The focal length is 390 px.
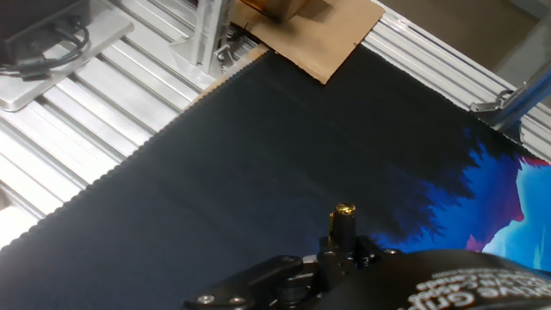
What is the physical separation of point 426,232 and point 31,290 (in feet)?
1.30

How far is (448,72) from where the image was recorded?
0.70 meters

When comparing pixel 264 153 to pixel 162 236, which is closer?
pixel 162 236

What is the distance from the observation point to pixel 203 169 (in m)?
0.41

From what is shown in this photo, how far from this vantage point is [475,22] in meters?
1.76

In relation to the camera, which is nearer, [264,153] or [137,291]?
[137,291]

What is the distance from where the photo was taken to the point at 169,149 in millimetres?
416

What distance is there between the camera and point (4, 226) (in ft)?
1.06

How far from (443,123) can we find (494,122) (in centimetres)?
10.1

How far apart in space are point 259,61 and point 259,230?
26.2cm

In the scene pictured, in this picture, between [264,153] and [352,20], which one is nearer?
[264,153]

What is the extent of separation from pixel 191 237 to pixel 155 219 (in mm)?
38

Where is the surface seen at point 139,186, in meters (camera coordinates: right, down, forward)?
(-0.138, 0.029, 0.379)

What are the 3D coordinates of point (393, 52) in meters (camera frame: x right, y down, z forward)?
(0.196, -0.181, 0.681)

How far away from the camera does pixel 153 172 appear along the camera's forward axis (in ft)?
1.29

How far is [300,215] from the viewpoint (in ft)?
1.37

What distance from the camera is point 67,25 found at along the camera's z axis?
17.51 inches

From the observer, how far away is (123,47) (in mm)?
488

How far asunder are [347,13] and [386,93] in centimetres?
18.0

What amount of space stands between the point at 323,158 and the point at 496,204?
251 millimetres

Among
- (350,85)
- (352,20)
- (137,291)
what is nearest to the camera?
(137,291)

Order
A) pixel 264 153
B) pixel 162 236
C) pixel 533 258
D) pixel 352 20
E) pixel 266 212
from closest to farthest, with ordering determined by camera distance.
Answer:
pixel 162 236, pixel 266 212, pixel 264 153, pixel 533 258, pixel 352 20

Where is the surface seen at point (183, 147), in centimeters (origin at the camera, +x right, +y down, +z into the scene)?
(-10.6, -1.0, 42.3)
